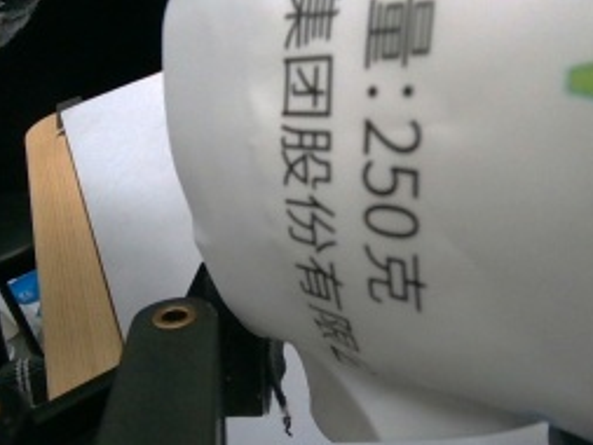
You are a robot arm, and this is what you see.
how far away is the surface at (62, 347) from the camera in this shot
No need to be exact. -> 24 cm
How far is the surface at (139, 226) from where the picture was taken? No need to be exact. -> 27 cm
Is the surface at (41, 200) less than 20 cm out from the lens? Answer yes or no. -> no
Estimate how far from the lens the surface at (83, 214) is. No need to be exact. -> 31 cm
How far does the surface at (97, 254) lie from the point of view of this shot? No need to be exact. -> 28 cm
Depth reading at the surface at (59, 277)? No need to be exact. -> 28 cm
